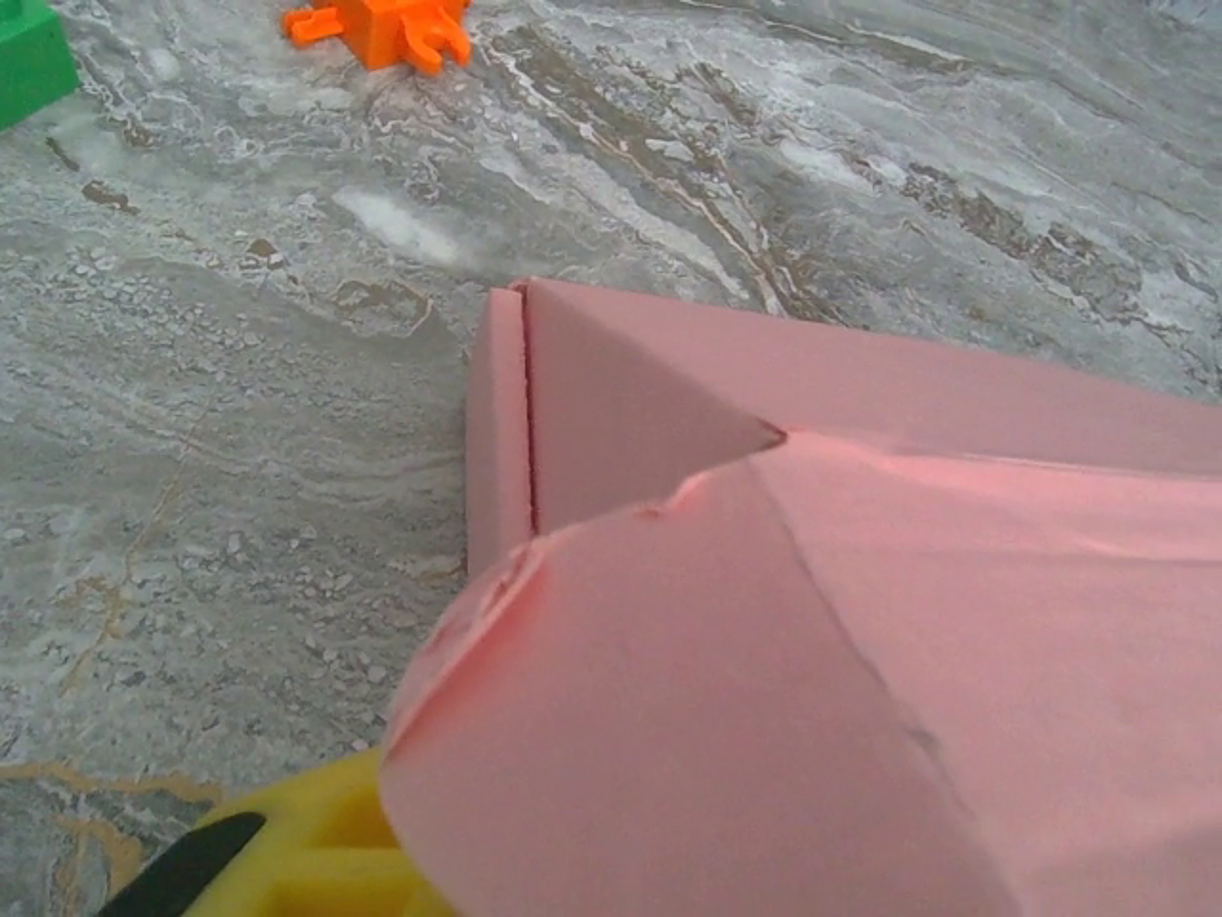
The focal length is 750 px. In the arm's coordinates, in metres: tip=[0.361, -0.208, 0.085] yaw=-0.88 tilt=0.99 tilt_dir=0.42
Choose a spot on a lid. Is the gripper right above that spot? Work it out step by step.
Lid: pixel (860, 652)
Spot straight below the gripper: (630, 741)
Gap right in the picture ≈ -0.005 m, after correcting for the viewing angle (in raw pixels, the point is right of the landing spot)
Gap up in the picture ≈ -0.001 m
Picture right, in the arm's axes = (cos(yaw), sin(yaw)) = (cos(-0.88), sin(-0.88)) = (0.637, -0.771)
Picture up, in the arm's axes = (-sin(yaw), cos(yaw)) = (0.771, 0.637)
Move = gap right × picture right + gap up × picture up = -0.005 × (0.637, -0.771) + (-0.001) × (0.771, 0.637) = (-0.004, 0.003) m
Goal = tip + move = (0.361, -0.208) + (-0.004, 0.003) = (0.357, -0.205) m
Distance to move = √((-0.004)² + 0.003²) = 0.005 m
Lined up (within 0.02 m)? 0.005 < 0.02, so yes
